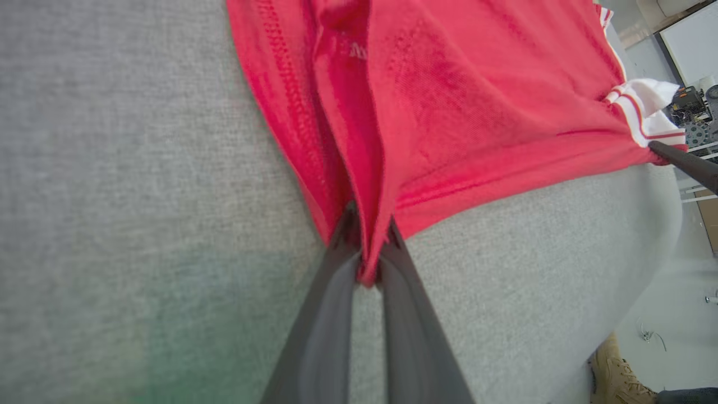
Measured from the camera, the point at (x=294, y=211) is 9.4 centimeters away.
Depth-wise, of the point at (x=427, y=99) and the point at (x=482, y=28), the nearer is the point at (x=427, y=99).
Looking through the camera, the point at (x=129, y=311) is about 7.1 centimeters away.
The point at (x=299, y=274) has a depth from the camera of 9.2 centimeters.
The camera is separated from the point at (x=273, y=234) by 9.0 centimeters.
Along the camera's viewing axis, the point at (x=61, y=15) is 7.4 centimeters out.
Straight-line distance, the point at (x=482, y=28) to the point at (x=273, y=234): 18.3 centimeters.
